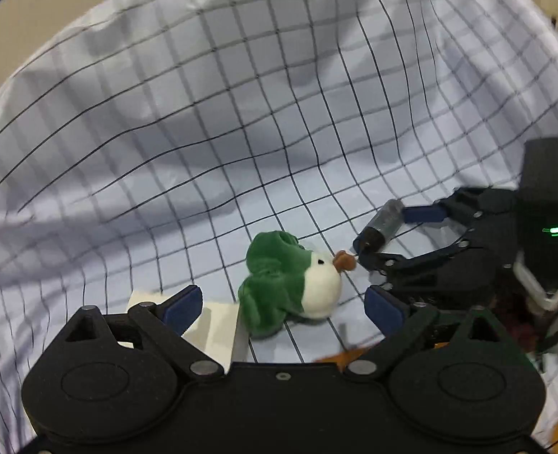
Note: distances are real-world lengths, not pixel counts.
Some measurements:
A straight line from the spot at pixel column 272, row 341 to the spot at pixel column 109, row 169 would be 9.1in long.
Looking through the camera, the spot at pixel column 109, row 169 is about 9.2in away.
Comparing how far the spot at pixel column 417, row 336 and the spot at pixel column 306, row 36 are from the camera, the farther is the spot at pixel column 306, row 36.
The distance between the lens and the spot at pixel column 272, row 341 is 7.9in.
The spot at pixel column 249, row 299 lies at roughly 7.4in from the camera.
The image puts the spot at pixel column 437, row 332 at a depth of 3.1in.
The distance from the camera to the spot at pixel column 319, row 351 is 7.4in.
